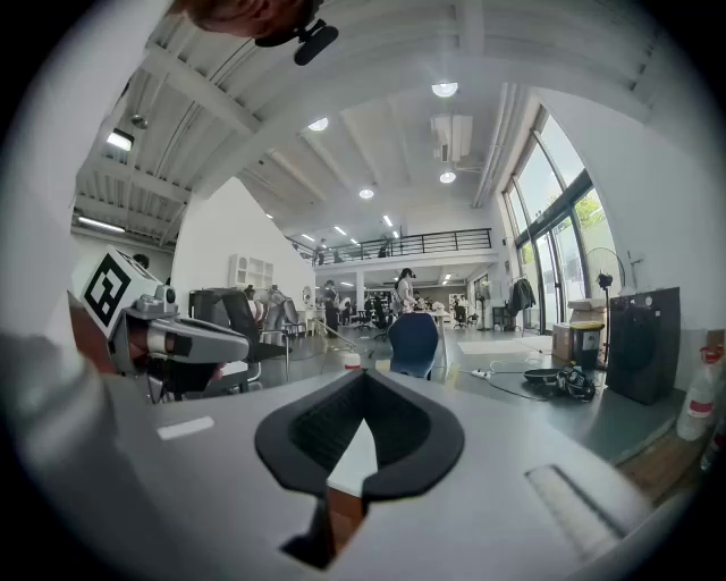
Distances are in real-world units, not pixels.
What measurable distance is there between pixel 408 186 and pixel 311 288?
5641 millimetres

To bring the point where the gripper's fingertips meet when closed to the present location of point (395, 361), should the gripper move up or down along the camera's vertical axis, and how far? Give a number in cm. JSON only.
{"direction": "down", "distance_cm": 58.3}

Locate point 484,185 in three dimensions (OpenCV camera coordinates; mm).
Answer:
(3862, -3265, 4497)

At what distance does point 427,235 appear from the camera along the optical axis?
6.21 metres

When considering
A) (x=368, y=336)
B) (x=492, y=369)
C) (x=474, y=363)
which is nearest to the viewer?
(x=492, y=369)

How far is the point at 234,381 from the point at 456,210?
7.59 meters

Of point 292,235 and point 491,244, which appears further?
point 292,235

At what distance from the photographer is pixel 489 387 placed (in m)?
1.38

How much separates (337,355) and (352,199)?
21.643ft

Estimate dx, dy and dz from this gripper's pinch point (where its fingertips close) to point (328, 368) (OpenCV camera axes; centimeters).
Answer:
(-55.5, 114.7, 215.9)

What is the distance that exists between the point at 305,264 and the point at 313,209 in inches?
147.27

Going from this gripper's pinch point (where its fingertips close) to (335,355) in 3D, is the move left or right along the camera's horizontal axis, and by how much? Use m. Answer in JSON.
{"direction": "left", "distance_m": 0.581}

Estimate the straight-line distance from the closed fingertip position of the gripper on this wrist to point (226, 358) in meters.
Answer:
0.13

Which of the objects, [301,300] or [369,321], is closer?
[301,300]

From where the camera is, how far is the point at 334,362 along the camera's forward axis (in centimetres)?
253.4

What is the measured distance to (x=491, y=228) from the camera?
5.22 m

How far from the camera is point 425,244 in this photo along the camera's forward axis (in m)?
6.29

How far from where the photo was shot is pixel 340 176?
19.108ft

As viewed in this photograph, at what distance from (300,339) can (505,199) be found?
759.2 centimetres

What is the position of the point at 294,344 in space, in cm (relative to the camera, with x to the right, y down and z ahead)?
(-174.7, 142.9, 375.6)

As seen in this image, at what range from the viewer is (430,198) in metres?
6.24

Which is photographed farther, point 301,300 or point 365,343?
point 301,300

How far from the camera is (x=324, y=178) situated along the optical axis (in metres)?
6.05

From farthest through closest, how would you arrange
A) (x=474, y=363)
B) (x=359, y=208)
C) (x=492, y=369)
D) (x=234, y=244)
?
(x=359, y=208) → (x=234, y=244) → (x=474, y=363) → (x=492, y=369)

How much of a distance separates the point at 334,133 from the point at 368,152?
128.5 cm

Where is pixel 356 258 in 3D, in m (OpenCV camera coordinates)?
(-0.476, -1.157, 7.375)

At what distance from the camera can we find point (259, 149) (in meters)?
1.23
